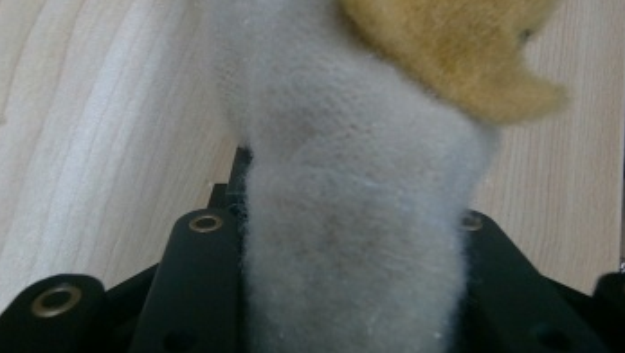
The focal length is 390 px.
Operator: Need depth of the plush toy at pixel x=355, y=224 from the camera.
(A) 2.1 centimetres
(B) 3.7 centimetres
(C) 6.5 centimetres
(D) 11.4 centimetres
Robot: (C)
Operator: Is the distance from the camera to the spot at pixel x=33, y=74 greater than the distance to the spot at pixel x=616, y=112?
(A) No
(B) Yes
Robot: (A)
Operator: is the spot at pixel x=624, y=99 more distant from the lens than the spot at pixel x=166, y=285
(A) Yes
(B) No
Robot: (A)
